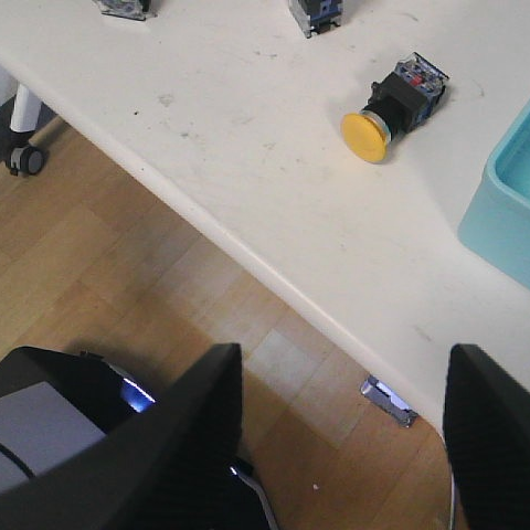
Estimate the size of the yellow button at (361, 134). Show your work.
Physical size ≈ 3.7 cm
Opposite edges: (344, 117), (383, 156)
Size in pixels = √((383 - 344)² + (156 - 117)²) = 55 px
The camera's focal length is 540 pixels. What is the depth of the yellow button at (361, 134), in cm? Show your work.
Distance from the camera = focal length × physical size / size in pixels = 540 × 3.7 / 55 = 36.3 cm
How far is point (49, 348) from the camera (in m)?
1.046
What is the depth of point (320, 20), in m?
0.413
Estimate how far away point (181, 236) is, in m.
1.149
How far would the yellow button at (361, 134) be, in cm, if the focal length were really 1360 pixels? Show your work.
Distance from the camera = focal length × physical size / size in pixels = 1360 × 3.7 / 55 = 91.5 cm
